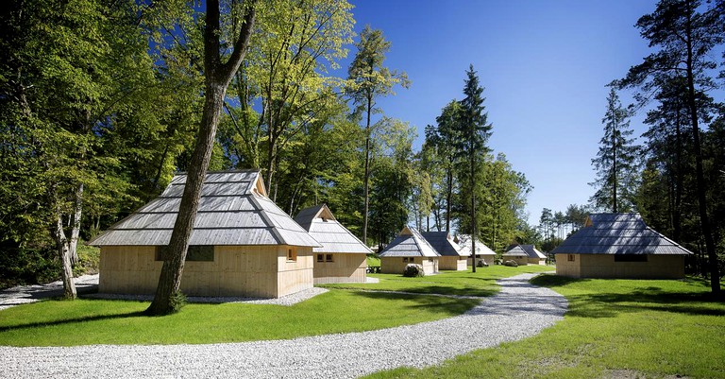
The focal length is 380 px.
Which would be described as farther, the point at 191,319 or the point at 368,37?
the point at 368,37

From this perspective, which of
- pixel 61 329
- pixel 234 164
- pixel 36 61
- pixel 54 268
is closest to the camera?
pixel 61 329

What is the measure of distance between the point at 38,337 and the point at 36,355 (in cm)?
186

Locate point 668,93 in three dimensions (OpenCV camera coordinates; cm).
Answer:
(1506, -473, 1858)

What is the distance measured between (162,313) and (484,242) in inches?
2252

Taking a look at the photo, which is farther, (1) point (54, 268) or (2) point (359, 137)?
(2) point (359, 137)

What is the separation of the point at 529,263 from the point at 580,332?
64067 millimetres

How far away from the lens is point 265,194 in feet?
69.1

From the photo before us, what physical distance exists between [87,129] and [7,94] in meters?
4.85

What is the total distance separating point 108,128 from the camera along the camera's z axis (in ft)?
79.3

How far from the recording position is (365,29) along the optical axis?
30.8 meters

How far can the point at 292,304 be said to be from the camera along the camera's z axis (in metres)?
14.1

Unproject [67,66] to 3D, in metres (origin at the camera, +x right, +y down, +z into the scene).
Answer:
(-9.81, -4.08, 12.56)

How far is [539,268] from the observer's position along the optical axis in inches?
2031

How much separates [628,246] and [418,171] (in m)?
18.9

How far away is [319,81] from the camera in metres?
21.7

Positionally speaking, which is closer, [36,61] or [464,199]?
[36,61]

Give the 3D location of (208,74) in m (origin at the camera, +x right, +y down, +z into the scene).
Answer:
(-5.10, -3.80, 12.48)

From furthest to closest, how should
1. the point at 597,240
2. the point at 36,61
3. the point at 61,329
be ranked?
1. the point at 597,240
2. the point at 36,61
3. the point at 61,329

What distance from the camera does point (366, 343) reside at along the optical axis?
8789 mm

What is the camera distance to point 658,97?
737 inches

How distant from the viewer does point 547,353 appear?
7738 millimetres

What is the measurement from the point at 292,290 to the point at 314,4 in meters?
14.5
